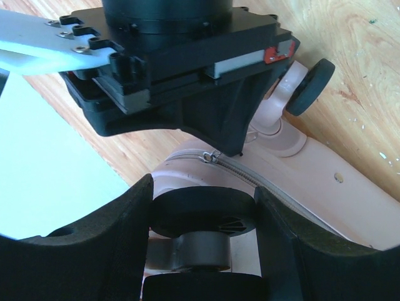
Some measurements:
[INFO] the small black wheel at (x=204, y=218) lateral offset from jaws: 0.2 cm left
